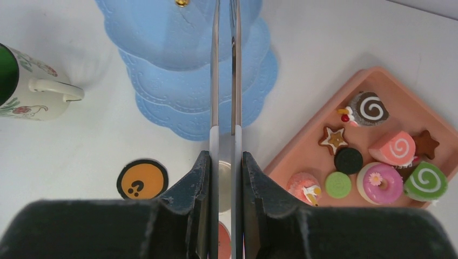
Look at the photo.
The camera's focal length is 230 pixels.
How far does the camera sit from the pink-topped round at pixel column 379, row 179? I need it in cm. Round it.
roughly 37cm

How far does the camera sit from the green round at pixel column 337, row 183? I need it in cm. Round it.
roughly 40cm

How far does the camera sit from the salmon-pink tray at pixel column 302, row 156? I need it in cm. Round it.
roughly 41cm

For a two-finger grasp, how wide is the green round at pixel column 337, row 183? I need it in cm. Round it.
roughly 4cm

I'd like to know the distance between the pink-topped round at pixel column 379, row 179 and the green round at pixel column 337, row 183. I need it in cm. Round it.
roughly 6cm

